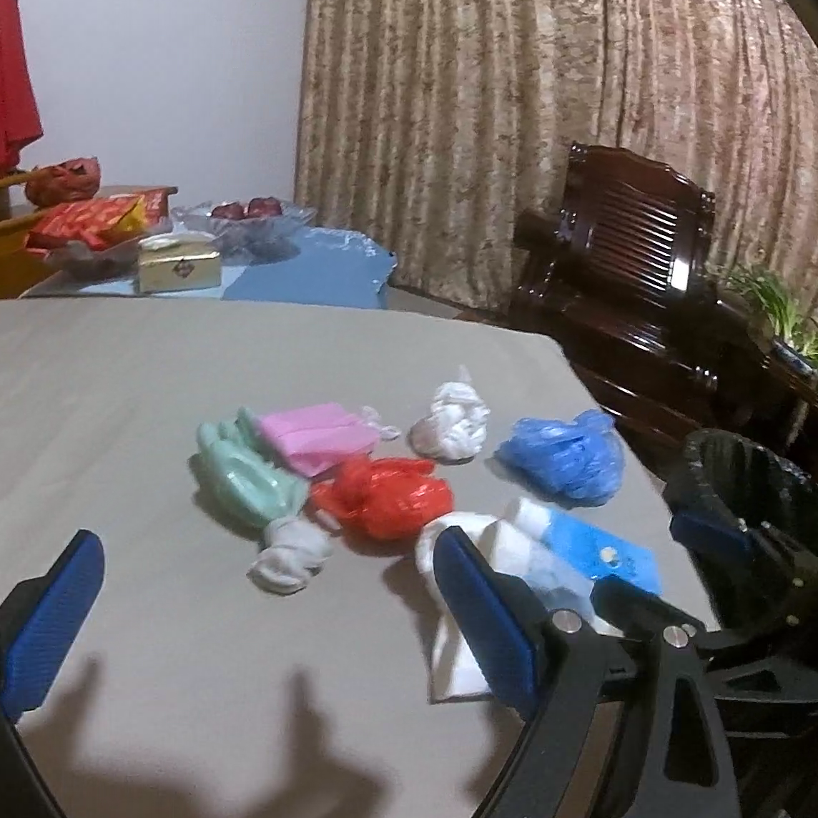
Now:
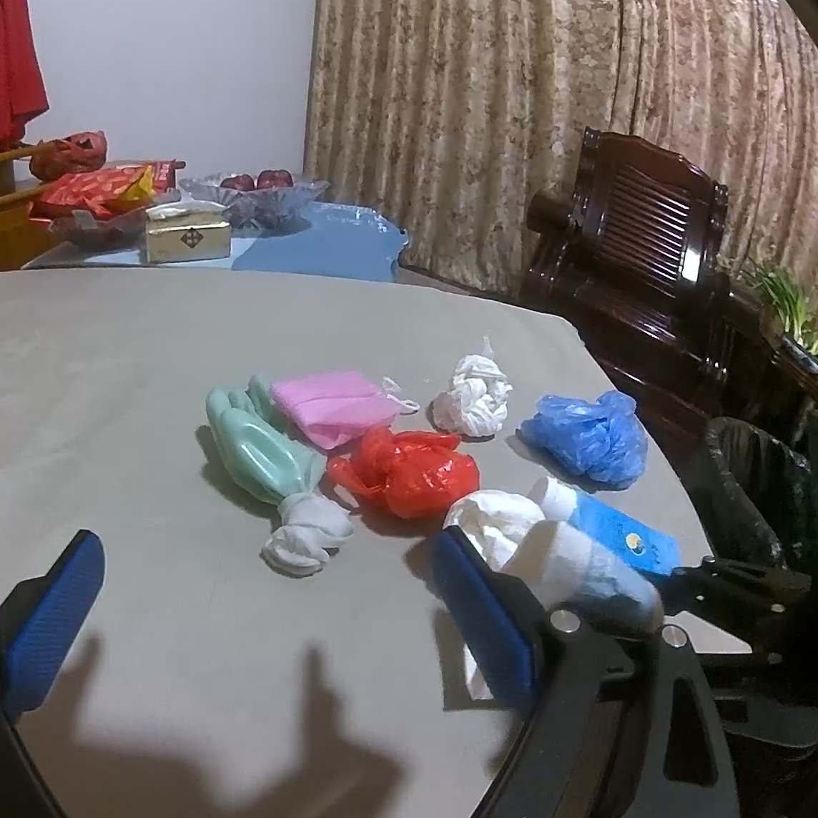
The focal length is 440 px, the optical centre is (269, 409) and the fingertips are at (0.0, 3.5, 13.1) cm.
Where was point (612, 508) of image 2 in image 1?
[587, 524]
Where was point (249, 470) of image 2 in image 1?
[237, 497]
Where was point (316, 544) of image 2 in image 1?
[298, 564]
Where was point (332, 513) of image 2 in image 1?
[314, 536]
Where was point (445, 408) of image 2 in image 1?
[424, 434]
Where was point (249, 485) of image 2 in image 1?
[237, 511]
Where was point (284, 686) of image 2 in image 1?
[271, 704]
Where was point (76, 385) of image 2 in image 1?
[72, 417]
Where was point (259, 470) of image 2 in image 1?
[245, 496]
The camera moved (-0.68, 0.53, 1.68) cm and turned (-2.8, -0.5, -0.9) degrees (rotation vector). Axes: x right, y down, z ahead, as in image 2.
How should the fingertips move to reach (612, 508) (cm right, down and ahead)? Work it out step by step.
Match in image 1: (587, 524)
Lens distortion: too large to triangulate
Depth by eye ≈ 21.9 cm
Right of the camera ≈ 22.7 cm
Down from the camera ≈ 6.6 cm
Offset = (right, down, depth) − fingertips = (22.7, 6.6, 21.9) − (0.0, 3.5, 13.1) = (22.7, 3.1, 8.8) cm
Between the fingers? no
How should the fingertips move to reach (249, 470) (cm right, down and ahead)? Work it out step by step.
Match in image 1: (237, 497)
Lens distortion: small
With the camera's turn undone = (237, 497) rotated by (2.8, 0.5, 0.9) degrees = (240, 474)
Disparity in x = 240 − 249 = -9 px, too small to triangulate
Depth by eye ≈ 22.3 cm
Right of the camera = (x − centre x) × depth / focal length = (249 − 269) × 22.3 / 440 = -1.0 cm
Down from the camera = (y − centre y) × depth / focal length = (470 − 409) × 22.3 / 440 = 3.1 cm
Offset = (right, down, depth) − fingertips = (-1.0, 3.1, 22.3) − (0.0, 3.5, 13.1) = (-1.0, -0.4, 9.2) cm
Between the fingers? no
